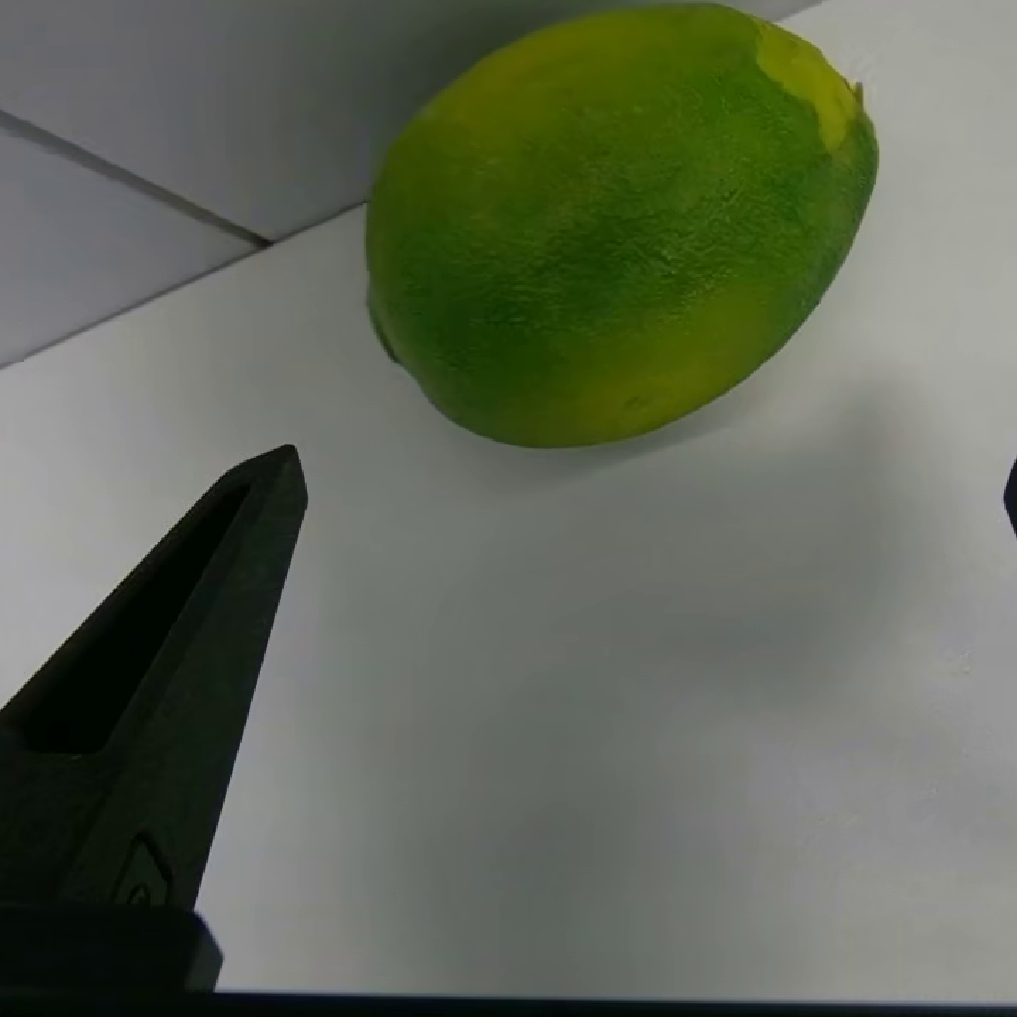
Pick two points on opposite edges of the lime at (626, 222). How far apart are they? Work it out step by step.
True size ≈ 6.4 cm
Opposite edges: (480, 61), (757, 367)
Size in the image = √((757 - 480)² + (367 - 61)²) = 413 px
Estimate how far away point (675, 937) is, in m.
0.188
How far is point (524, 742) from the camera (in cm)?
19.7
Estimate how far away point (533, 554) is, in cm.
19.7
